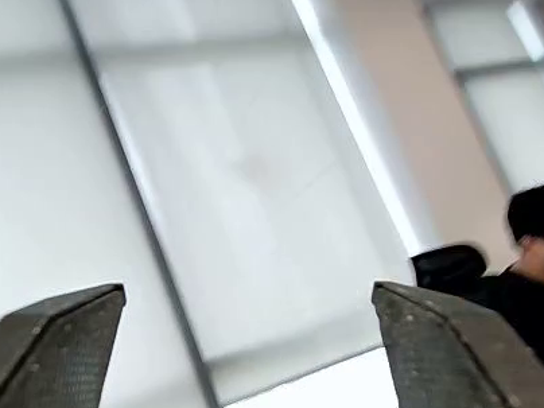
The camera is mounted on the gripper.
(1) I'd like the distance from the camera to the point at column 193, row 296. Tell me briefly.
Solution: 1.48 m, roughly.
(2) i need the depth for the point at column 78, row 43
Tell me briefly.
Solution: Roughly 1.64 m from the viewpoint.
(3) Please tell me the depth of the point at column 174, row 377 as seen from the camera. Tell me briefly.
Solution: Roughly 1.35 m.
(4) Which lies at the greater depth: the point at column 133, row 210 or the point at column 380, row 265? Answer in a sentence.
Solution: The point at column 380, row 265 is the farther one.
